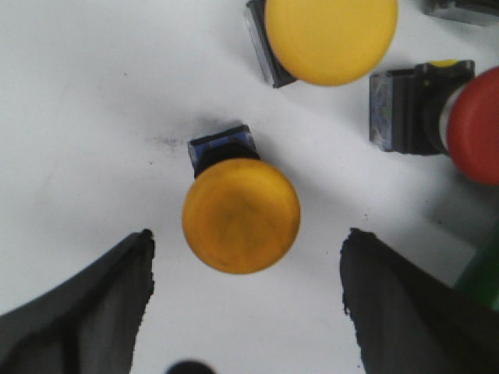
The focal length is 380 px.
<question>Tell me the width of the yellow button near (242, 206) in the real world. Reply in plain English.</question>
<answer>From the image, the width of the yellow button near (242, 206) is estimated at 3.7 centimetres.</answer>
<question>Range to the red button near (473, 121)? Reply in plain English.</question>
<answer>The red button near (473, 121) lies at roughly 12.1 centimetres from the camera.</answer>
<question>Please report the distance between the lens and the yellow button near (242, 206). Reply in plain English.</question>
<answer>The estimated depth of the yellow button near (242, 206) from the camera is 11.9 centimetres.</answer>
